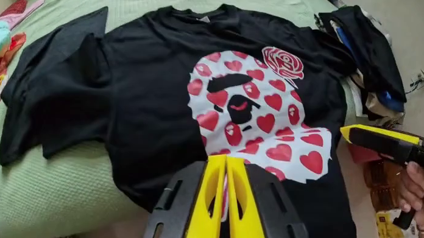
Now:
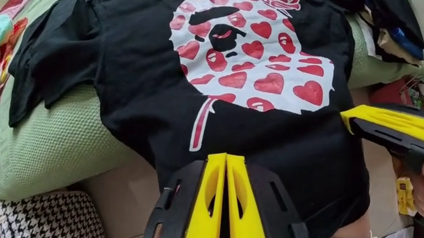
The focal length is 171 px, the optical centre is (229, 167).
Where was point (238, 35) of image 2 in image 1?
[253, 107]
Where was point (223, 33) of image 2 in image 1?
[240, 105]
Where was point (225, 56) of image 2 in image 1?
[241, 130]
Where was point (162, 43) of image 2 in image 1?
[179, 108]
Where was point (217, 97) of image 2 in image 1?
hidden
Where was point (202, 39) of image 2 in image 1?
[221, 109]
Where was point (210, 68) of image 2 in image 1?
[227, 142]
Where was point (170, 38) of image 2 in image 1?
[189, 104]
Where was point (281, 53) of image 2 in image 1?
[287, 126]
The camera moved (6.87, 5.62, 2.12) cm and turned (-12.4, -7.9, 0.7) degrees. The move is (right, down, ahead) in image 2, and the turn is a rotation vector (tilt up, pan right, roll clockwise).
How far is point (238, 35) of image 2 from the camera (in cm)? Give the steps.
Match in image 1: (253, 107)
Lens distortion: too large to triangulate
Depth by eye: about 25.1 cm
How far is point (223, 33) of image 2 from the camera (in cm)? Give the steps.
Match in image 1: (240, 105)
Lens distortion: too large to triangulate
Depth by eye: about 24.9 cm
